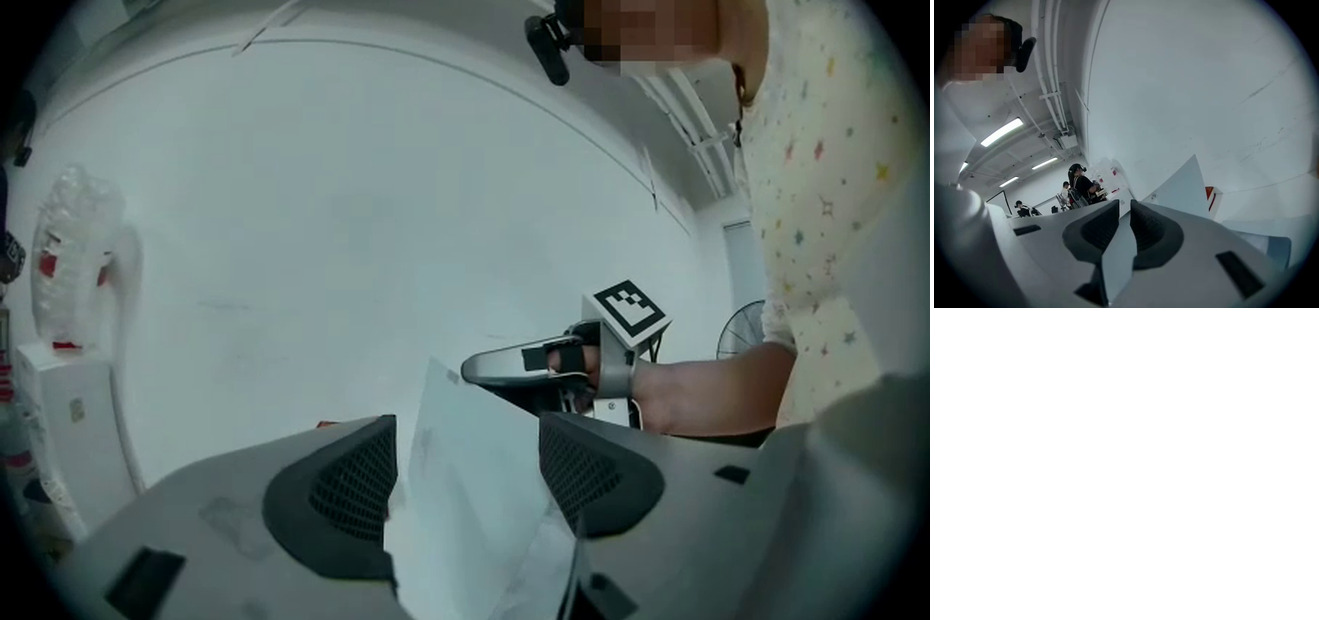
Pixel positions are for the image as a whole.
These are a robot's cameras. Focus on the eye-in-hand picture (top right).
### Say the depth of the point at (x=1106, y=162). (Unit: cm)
111.1

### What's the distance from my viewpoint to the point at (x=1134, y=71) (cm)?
38.9

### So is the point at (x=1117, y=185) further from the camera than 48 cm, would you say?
Yes

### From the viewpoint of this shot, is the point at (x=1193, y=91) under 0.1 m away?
No

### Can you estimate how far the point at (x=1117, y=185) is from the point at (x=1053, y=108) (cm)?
197.2

